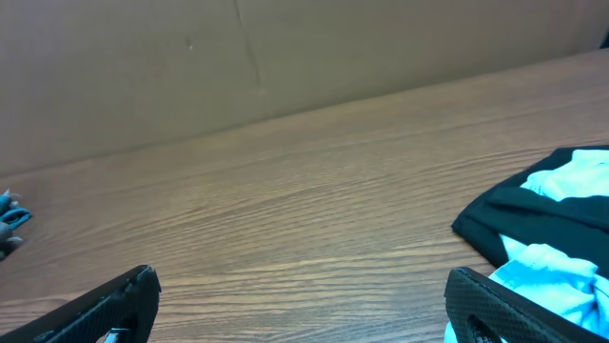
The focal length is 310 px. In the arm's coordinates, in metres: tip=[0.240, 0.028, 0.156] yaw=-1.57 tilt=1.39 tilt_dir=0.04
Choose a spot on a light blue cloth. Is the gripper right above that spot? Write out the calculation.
Light blue cloth: at (557, 280)
Where the gripper would land: below the picture
Gap right in the picture ≈ 0.146 m
Gap up in the picture ≈ 0.070 m
Picture right, in the arm's axes = (cos(yaw), sin(yaw)) = (cos(-1.57), sin(-1.57)) = (0.001, -1.000)
Picture up, in the arm's axes = (-sin(yaw), cos(yaw)) = (1.000, 0.001)
Move = gap right × picture right + gap up × picture up = 0.146 × (0.001, -1.000) + 0.070 × (1.000, 0.001) = (0.070, -0.146) m
Goal = tip + move = (0.240, 0.028) + (0.070, -0.146) = (0.310, -0.118) m
Length of the move = √(0.070² + (-0.146)²) = 0.162 m
Lined up (within 0.02 m)? 0.162 ≥ 0.02, so no
